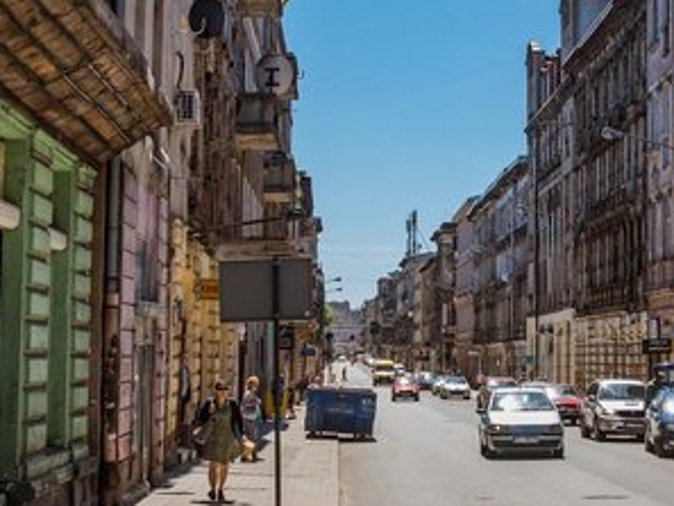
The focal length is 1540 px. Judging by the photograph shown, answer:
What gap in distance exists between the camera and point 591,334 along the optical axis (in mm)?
72461

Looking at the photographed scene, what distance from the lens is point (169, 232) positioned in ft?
86.7

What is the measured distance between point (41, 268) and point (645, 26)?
4738cm

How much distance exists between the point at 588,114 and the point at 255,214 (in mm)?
25539

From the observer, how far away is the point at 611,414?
41883 millimetres

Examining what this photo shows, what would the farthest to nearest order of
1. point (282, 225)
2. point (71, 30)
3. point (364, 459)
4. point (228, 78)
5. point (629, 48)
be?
1. point (629, 48)
2. point (282, 225)
3. point (228, 78)
4. point (364, 459)
5. point (71, 30)

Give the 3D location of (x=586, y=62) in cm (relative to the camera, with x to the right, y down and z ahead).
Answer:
(1216, -930, 7412)

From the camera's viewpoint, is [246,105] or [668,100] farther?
[668,100]

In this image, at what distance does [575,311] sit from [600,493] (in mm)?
53317

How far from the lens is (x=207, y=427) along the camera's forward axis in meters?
23.1

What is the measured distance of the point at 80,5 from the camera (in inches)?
514

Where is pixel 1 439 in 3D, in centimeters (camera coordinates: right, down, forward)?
(-317, 176, 1490)

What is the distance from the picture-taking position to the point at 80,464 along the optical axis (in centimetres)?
1774

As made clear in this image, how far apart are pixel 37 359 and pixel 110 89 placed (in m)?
2.89

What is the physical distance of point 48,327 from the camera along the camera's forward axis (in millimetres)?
16663

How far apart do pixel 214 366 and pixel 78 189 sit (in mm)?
20465

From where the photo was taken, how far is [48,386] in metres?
16.9

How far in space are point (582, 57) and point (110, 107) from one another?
60215mm

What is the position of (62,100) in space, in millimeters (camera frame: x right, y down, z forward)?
(-2674, -1490, 15249)

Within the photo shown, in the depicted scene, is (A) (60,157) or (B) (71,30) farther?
(A) (60,157)

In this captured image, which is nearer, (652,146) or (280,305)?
(280,305)

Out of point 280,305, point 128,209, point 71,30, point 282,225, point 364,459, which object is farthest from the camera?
point 282,225

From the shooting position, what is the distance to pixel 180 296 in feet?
94.7
